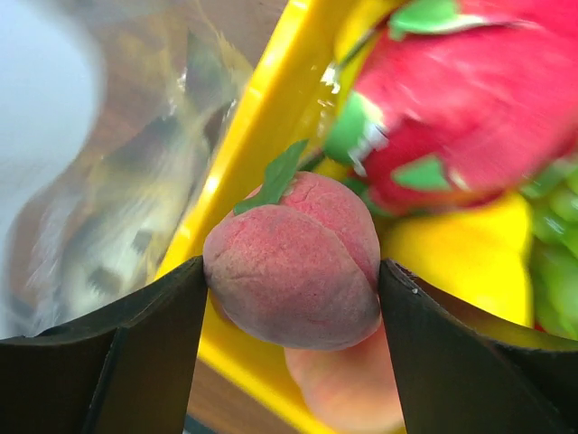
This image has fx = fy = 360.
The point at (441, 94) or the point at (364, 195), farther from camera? point at (364, 195)
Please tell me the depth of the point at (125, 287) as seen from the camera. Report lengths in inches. 11.3
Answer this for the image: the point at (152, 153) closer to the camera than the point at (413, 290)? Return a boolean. false
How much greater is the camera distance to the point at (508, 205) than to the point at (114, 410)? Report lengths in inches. 4.0
